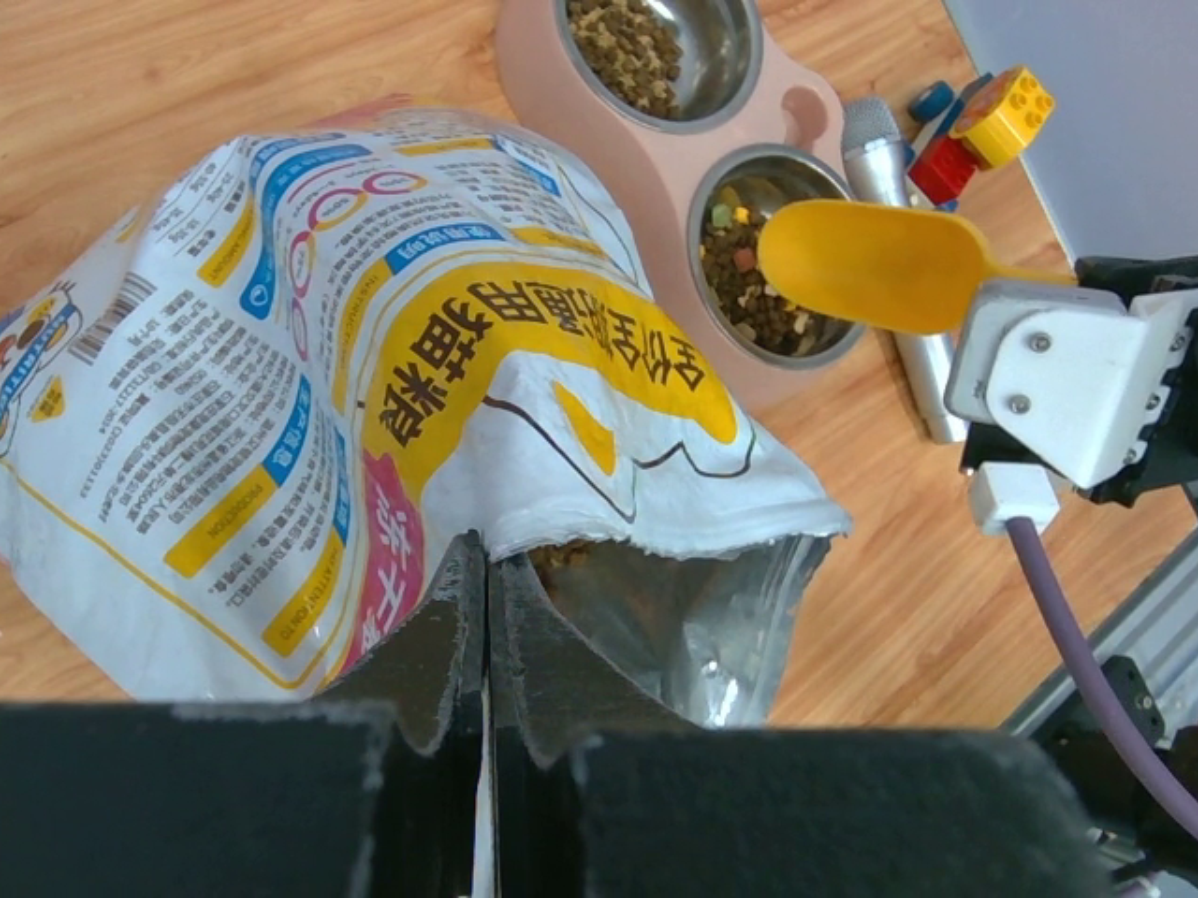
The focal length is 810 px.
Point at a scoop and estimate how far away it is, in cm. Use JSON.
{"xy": [880, 266], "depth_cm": 39.9}
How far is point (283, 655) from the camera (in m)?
0.208
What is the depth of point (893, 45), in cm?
58.2
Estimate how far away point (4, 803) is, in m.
0.032
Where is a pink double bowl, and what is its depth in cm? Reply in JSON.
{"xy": [753, 135], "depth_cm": 47.0}
